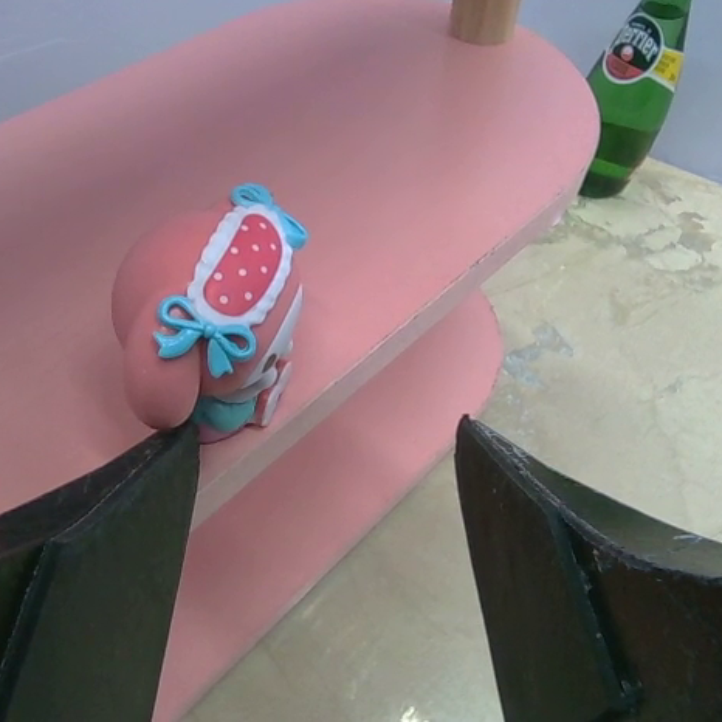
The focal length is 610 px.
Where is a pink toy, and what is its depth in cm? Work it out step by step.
Position in the image: (209, 295)
Edges: (186, 418), (223, 203)
Span in the image = sqrt((223 - 186)^2 + (418 - 203)^2) = 218 px
Actual span: about 4.8 cm
Depth = focal length * actual span / span in the image = 610 * 4.8 / 218 = 13.4 cm
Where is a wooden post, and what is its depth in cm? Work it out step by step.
Position in the image: (484, 2)
Edges: (451, 11), (516, 11)
Span in the image = 516 - 451 = 65 px
Actual span: about 2.8 cm
Depth = focal length * actual span / span in the image = 610 * 2.8 / 65 = 26.3 cm
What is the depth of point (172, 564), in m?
0.126
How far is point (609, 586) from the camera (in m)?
0.067
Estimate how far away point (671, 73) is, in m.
0.424
